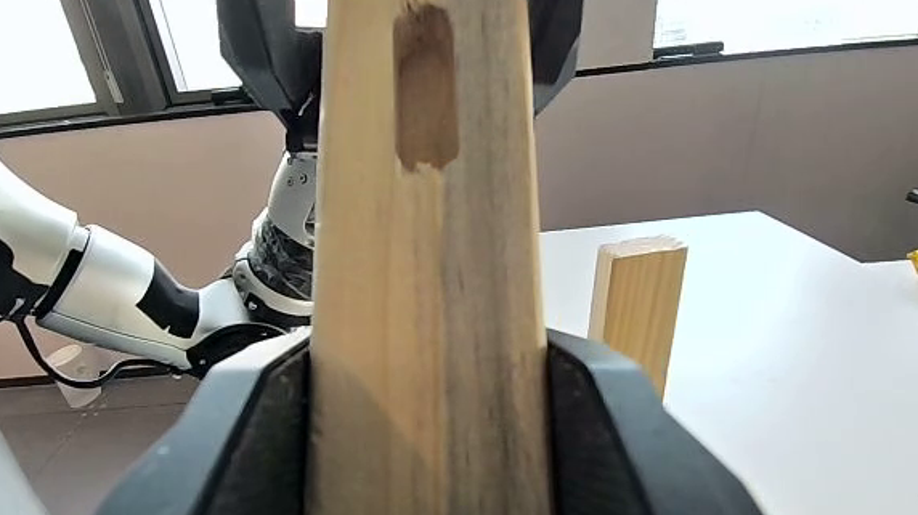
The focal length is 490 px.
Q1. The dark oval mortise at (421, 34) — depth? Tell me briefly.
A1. From the viewpoint of this photo, the dark oval mortise at (421, 34) is 3.7in away.

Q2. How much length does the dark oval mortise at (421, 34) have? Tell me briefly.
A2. A ruler laid along the dark oval mortise at (421, 34) would read about 1.3in.

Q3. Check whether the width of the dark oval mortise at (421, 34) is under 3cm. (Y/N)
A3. Y.

